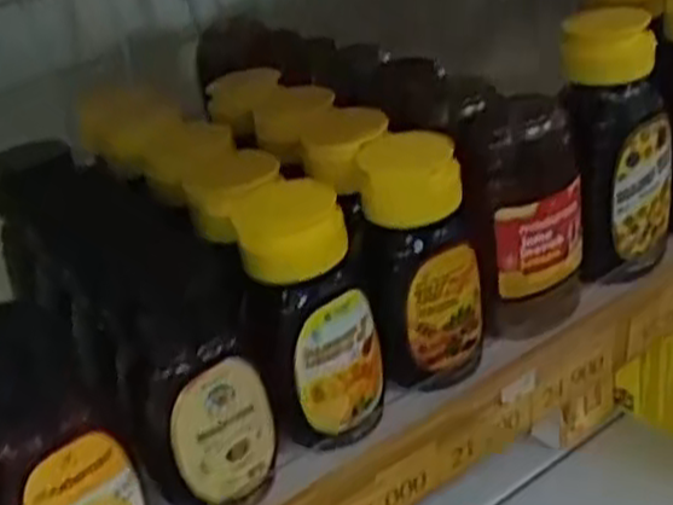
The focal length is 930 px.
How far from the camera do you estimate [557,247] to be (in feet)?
1.27

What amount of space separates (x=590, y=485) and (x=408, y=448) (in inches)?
15.45

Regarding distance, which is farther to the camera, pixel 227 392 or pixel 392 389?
pixel 392 389

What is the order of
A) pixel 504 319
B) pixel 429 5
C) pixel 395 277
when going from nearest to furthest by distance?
pixel 395 277 < pixel 504 319 < pixel 429 5

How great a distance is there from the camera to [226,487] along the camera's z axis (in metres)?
0.34

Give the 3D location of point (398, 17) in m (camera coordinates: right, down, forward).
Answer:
(0.043, -0.163, 0.643)

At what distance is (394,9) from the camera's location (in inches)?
25.22

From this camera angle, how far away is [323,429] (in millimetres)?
360

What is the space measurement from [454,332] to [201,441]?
0.11m

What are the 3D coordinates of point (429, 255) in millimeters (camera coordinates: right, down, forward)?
(36, 1, 356)

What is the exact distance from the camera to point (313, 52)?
1.620ft

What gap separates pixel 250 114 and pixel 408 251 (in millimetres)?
115

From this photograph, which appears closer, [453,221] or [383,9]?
[453,221]

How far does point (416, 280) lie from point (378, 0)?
34.4cm

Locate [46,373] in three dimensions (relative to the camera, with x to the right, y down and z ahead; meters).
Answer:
(-0.090, 0.038, 0.291)

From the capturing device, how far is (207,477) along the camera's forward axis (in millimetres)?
333

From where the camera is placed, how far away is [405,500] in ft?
1.22

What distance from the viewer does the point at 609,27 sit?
0.39 metres

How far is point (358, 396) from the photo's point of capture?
362mm

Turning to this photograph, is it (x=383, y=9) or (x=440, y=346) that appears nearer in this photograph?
(x=440, y=346)

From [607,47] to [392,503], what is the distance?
20.7 cm

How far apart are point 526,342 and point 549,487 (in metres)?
0.31

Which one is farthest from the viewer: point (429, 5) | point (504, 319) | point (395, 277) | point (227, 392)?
point (429, 5)
